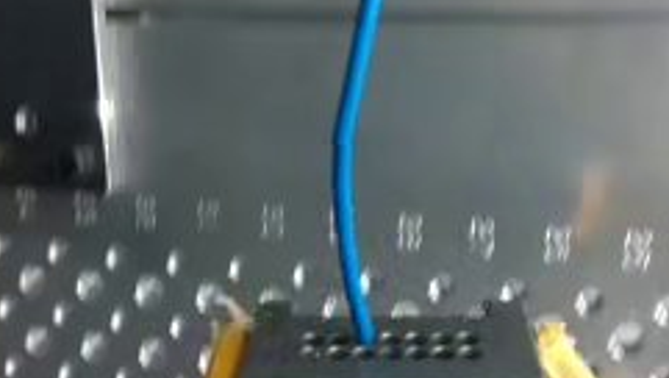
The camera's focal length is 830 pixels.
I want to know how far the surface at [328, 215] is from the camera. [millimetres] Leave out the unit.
234
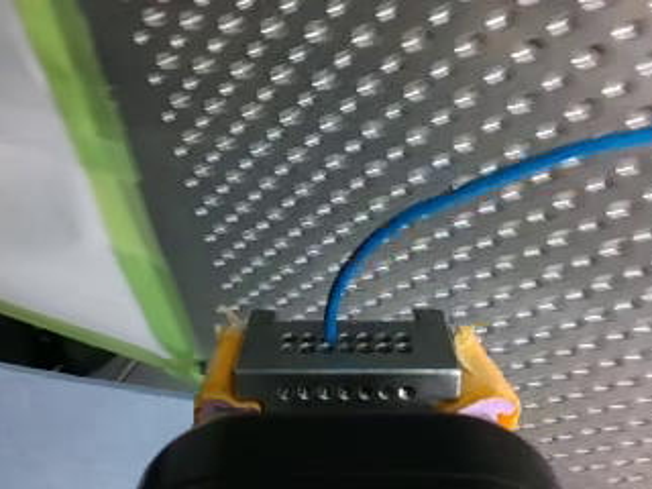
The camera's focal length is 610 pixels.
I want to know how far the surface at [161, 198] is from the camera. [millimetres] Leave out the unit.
358
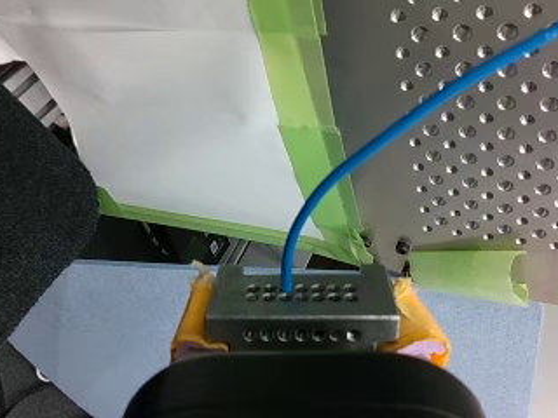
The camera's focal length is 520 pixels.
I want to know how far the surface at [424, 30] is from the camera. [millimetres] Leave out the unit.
257
